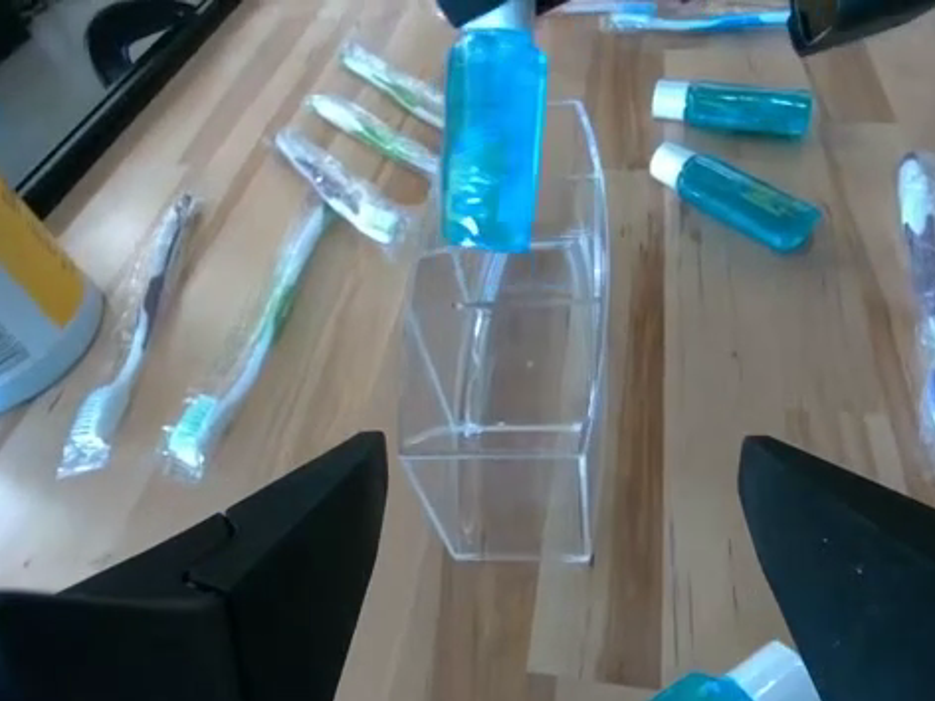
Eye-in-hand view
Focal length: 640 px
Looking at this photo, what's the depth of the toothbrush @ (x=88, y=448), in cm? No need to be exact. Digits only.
30
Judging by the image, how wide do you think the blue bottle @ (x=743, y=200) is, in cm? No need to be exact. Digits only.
3
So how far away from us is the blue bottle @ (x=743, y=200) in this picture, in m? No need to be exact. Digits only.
0.32
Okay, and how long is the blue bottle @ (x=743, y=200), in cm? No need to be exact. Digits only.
9
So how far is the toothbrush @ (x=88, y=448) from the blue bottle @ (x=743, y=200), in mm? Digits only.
340
